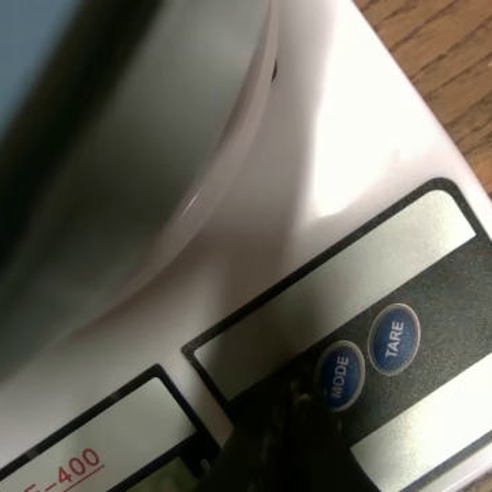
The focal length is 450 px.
Can you see a mode button? True or false?
Answer:
True.
Find the tare button. Give the pixel, then the depth in metres. Not visible? Then just say 'unknown'.
Answer:
394,336, 0.096m
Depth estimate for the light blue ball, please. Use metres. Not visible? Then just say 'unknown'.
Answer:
unknown
